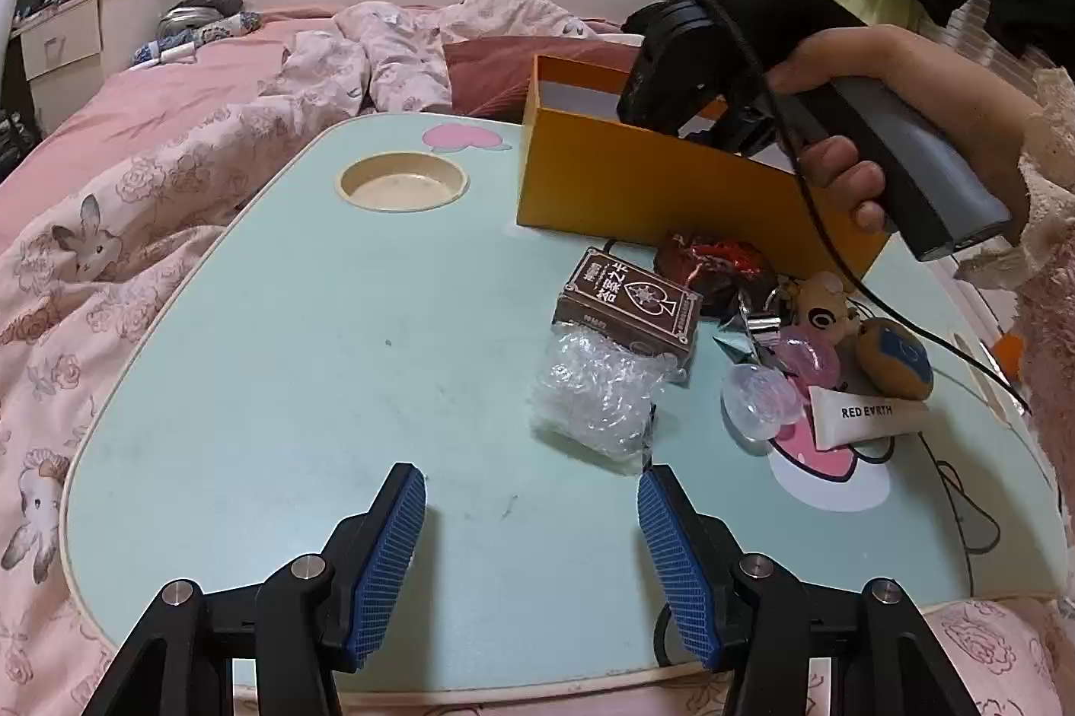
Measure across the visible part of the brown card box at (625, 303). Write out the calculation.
Actual span ~ 5.4 cm
Edge pixels: (567, 282), (694, 329)
Span in pixels = sqrt((694 - 567)**2 + (329 - 282)**2) = 135 px
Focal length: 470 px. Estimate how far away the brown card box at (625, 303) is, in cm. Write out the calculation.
Distance from the camera = focal length * actual span / span in pixels = 470 * 5.4 / 135 = 18.8 cm
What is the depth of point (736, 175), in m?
0.21
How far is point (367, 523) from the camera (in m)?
0.09
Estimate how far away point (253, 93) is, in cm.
63.1
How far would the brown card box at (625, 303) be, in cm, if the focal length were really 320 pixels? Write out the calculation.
Distance from the camera = focal length * actual span / span in pixels = 320 * 5.4 / 135 = 12.8 cm
